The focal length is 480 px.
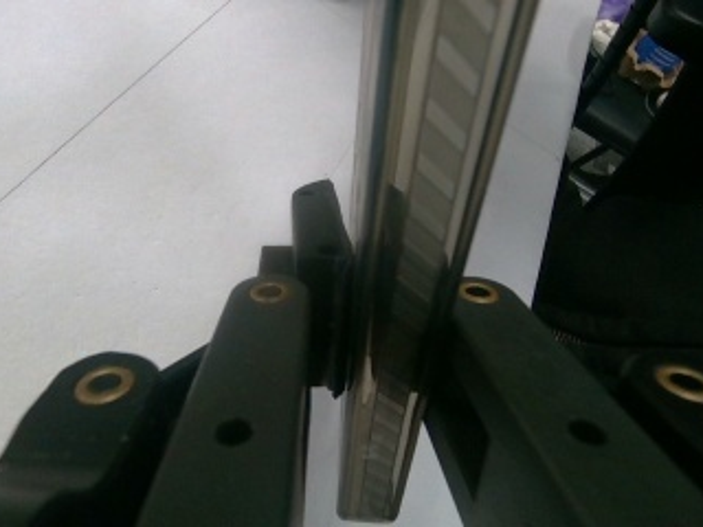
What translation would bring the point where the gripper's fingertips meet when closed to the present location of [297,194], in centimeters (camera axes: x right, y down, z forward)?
(-0.9, -1.2, 0.6)

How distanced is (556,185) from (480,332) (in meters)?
0.226

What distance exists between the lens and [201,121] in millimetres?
200

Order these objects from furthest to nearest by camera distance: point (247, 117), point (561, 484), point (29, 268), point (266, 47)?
point (266, 47)
point (247, 117)
point (29, 268)
point (561, 484)

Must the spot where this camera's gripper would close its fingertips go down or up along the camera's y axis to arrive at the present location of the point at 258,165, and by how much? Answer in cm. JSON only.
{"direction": "up", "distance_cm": 3.7}

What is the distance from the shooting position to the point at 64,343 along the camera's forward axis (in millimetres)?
143

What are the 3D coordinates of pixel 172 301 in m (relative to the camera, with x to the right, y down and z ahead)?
(-0.063, 0.013, 0.162)

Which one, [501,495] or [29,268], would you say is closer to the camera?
[501,495]

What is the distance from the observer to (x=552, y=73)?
12.69 inches

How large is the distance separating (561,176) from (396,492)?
0.239 m

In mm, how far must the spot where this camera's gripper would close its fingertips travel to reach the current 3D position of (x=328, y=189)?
17

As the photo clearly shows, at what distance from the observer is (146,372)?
2.53 inches

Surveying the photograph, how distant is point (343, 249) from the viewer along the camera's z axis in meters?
0.090

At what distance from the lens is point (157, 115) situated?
0.634 feet

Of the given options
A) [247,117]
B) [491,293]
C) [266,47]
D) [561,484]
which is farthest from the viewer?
[266,47]

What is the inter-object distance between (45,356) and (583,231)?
0.863 ft

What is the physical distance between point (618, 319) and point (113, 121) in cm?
24.9

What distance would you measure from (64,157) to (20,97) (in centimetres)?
3.2

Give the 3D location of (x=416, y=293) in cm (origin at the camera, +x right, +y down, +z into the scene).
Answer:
(0.9, 0.4, 7.2)

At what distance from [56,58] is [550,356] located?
21.5 cm

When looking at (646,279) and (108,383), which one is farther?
(646,279)

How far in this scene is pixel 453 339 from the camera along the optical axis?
3.04 inches

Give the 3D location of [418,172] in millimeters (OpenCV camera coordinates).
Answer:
(8, -12, 61)

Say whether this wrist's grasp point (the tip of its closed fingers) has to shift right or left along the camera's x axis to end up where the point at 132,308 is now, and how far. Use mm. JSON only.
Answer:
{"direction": "left", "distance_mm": 70}

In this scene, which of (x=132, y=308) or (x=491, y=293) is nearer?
(x=491, y=293)

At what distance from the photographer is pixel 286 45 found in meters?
0.240

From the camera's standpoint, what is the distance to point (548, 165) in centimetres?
27.7
